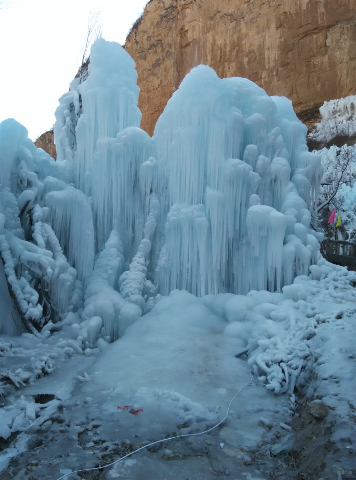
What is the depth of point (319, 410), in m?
3.021
